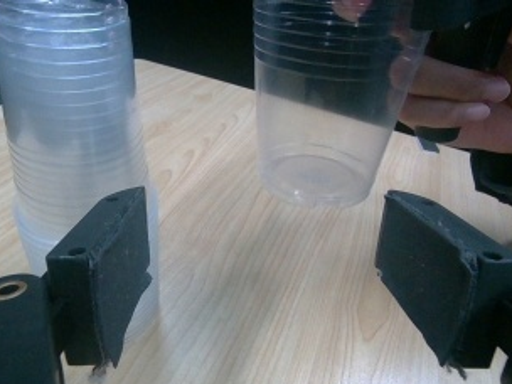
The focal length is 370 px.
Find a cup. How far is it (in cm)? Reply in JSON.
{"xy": [339, 48], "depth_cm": 11.0}
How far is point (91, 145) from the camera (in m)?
0.148
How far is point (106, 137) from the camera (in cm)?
15.1
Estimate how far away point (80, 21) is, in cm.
12.6
